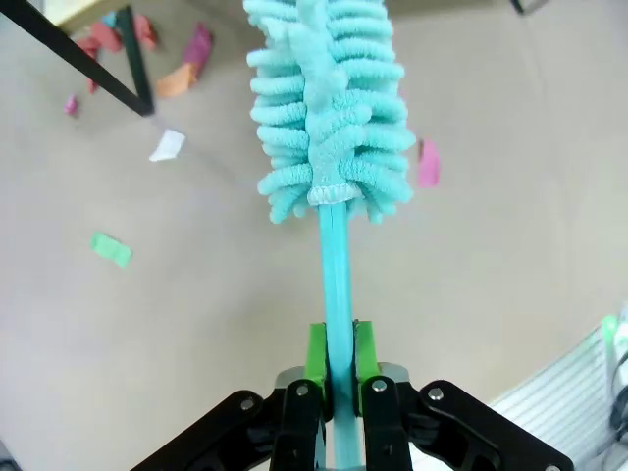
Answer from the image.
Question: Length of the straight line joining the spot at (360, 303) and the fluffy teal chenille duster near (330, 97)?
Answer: Approx. 22 centimetres.

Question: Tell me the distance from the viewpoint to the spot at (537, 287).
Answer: Approx. 32 centimetres.

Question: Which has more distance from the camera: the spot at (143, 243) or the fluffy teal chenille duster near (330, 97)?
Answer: The spot at (143, 243).

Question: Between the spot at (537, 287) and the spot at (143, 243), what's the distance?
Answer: Approx. 38 centimetres.

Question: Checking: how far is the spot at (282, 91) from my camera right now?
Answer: Approx. 12 centimetres.

